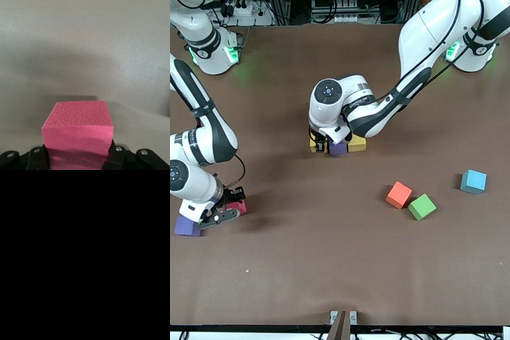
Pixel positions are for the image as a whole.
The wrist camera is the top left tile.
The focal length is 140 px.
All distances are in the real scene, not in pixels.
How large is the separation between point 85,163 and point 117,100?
9.9 centimetres

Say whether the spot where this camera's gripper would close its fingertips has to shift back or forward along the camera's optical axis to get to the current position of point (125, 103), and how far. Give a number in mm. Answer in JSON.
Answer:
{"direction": "forward", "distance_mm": 25}

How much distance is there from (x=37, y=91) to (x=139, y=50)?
0.491 ft

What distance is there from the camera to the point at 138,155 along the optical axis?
0.106 meters

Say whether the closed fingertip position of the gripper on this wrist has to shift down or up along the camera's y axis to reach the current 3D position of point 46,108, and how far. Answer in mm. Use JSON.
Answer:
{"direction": "up", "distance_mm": 27}

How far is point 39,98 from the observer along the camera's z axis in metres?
0.198

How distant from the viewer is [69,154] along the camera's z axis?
0.112 meters

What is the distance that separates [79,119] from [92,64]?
9.0cm

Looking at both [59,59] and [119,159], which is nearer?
[119,159]

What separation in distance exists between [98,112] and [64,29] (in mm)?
119

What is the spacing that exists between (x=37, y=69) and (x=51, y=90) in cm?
3.5

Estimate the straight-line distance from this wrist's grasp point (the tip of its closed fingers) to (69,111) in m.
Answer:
0.049

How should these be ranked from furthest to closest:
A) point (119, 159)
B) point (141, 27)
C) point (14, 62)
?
point (14, 62) → point (141, 27) → point (119, 159)

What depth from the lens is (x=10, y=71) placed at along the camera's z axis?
195 mm

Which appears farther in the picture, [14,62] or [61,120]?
[14,62]

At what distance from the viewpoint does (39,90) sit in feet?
0.643

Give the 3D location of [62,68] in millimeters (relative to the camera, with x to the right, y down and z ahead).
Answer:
(-30, -22, 189)

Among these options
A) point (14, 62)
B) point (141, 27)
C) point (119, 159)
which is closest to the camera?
point (119, 159)

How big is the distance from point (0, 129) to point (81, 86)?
0.140 meters

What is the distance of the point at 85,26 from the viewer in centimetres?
17.8

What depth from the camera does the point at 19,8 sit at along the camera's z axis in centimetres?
18.1

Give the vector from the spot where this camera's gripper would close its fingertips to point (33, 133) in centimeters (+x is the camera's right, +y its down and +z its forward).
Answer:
(-7.3, 1.3, 4.3)

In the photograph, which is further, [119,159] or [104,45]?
[104,45]

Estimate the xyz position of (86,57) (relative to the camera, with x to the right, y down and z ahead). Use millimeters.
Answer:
(3, -36, 184)

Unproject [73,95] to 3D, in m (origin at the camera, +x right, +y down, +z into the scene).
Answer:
(-0.015, 0.014, 0.193)

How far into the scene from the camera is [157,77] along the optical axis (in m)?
0.180

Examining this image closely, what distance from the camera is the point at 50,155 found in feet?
0.375
